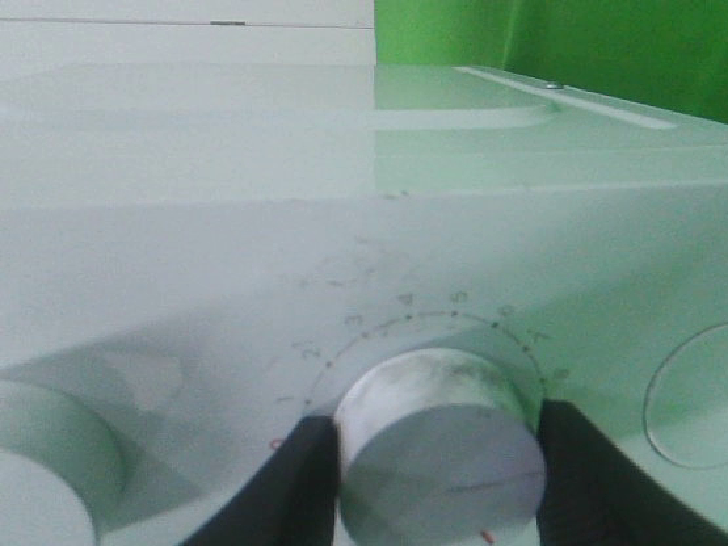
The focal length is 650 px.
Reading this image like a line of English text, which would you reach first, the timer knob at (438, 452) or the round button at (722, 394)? the timer knob
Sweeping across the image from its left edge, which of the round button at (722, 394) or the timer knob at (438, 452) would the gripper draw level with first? the timer knob
